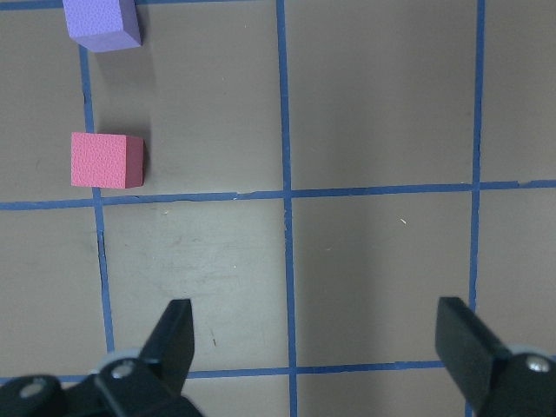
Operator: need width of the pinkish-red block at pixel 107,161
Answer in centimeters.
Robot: about 7.9 centimeters
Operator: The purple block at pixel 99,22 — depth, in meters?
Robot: about 0.425 meters
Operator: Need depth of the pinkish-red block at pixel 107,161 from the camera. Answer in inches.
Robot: about 17.6 inches
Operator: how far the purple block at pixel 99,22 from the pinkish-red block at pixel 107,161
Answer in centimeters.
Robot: about 14.6 centimeters
